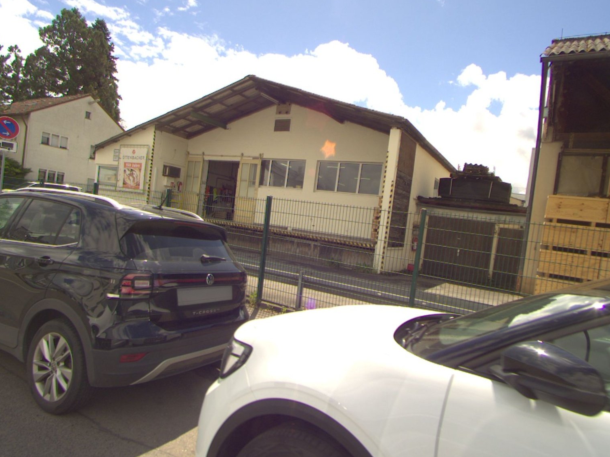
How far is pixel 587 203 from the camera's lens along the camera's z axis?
10.4m

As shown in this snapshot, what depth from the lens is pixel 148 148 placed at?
19.4m

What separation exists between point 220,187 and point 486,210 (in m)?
14.3

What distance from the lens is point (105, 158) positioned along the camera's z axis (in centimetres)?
2128

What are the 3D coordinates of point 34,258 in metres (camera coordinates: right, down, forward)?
(-1.95, 0.21, 2.87)

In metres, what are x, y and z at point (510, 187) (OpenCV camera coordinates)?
(7.11, -1.37, 13.84)

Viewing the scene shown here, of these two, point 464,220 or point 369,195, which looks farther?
point 369,195

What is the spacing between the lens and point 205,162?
2037 centimetres

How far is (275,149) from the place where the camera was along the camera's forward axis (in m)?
18.1

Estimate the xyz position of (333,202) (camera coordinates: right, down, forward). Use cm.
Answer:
(119, -102, 1648)

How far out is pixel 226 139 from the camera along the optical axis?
776 inches

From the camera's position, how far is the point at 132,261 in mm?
2731

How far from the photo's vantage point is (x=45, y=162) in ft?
102

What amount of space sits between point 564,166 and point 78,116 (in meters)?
34.5

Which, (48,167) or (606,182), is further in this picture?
(48,167)

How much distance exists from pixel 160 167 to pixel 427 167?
41.3 ft

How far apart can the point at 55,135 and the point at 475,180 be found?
31.4 metres

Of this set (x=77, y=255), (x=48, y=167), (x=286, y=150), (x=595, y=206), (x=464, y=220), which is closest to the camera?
(x=77, y=255)

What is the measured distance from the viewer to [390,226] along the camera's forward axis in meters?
13.2

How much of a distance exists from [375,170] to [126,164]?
520 inches

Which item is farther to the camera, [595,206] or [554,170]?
[554,170]

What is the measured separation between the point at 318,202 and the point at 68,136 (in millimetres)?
25813

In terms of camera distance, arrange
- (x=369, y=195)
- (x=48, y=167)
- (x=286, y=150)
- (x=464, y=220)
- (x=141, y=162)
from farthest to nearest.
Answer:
(x=48, y=167) > (x=141, y=162) > (x=286, y=150) > (x=369, y=195) > (x=464, y=220)
